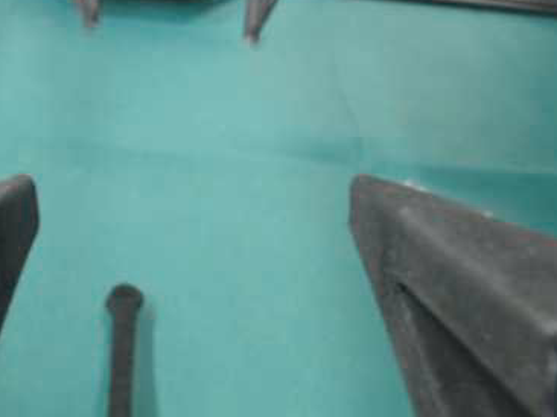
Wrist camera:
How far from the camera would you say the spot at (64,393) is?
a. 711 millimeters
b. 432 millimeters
b
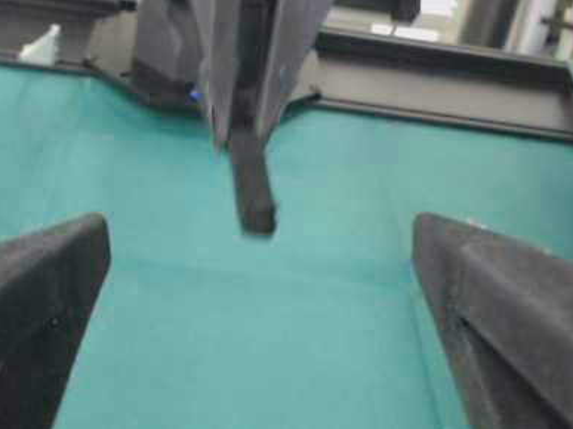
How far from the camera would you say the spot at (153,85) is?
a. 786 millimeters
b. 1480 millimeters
a
